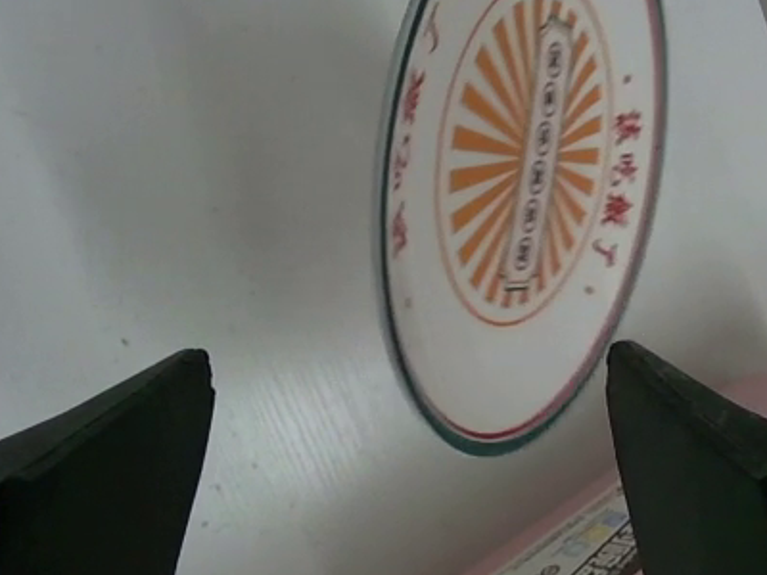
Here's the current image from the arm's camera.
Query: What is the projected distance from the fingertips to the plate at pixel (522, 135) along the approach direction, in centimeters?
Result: It's 10 centimeters.
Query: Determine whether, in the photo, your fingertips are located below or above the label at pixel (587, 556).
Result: In the photo, the fingertips are above the label at pixel (587, 556).
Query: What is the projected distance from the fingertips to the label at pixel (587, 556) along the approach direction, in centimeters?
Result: It's 4 centimeters.
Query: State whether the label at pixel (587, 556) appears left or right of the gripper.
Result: My answer: right.
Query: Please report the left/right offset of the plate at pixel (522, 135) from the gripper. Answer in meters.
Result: About 0.03 meters right, I think.
